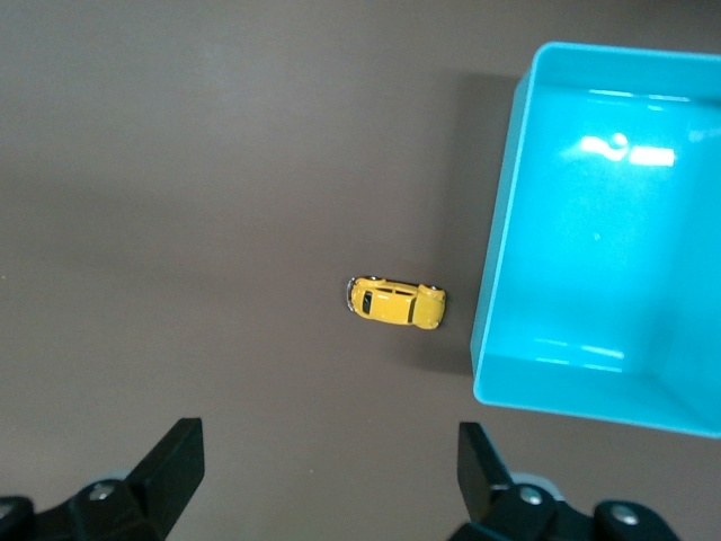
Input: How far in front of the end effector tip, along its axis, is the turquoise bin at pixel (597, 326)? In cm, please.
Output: 32.1 centimeters
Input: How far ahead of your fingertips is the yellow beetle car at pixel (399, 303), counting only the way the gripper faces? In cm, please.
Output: 31.2 centimeters
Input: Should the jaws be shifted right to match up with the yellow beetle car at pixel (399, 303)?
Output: yes
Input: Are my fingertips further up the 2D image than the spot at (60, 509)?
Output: yes
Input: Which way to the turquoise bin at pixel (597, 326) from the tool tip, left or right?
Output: right
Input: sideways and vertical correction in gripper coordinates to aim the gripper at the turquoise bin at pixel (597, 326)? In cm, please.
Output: right: 27.9 centimeters; down: 3.9 centimeters
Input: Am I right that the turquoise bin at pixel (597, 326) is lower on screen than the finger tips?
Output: no
